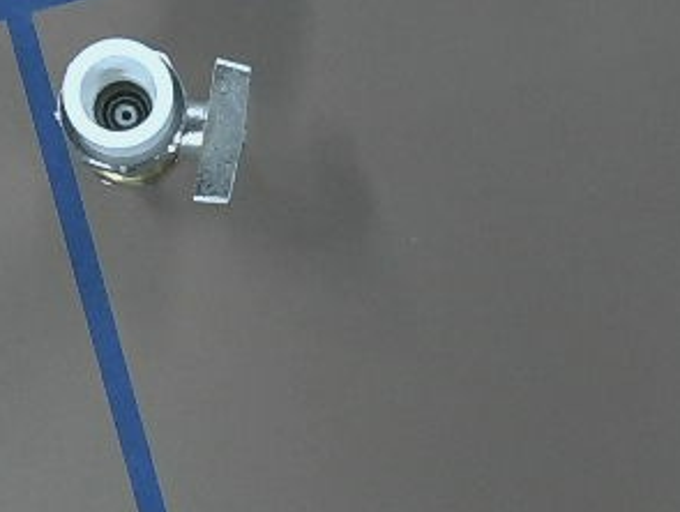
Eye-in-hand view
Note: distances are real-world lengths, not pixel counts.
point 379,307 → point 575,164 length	96mm
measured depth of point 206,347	409mm
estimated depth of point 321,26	418mm
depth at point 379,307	418mm
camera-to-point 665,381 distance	432mm
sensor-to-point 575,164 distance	430mm
